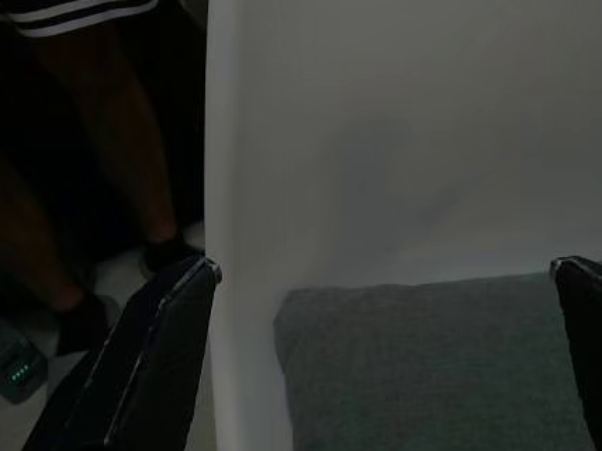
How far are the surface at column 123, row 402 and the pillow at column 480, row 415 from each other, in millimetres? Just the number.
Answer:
265
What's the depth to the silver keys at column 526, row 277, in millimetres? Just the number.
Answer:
not found
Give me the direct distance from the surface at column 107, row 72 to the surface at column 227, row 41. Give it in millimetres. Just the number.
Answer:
539
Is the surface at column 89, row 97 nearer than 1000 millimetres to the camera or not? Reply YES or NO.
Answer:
YES
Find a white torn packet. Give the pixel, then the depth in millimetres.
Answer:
not in the image
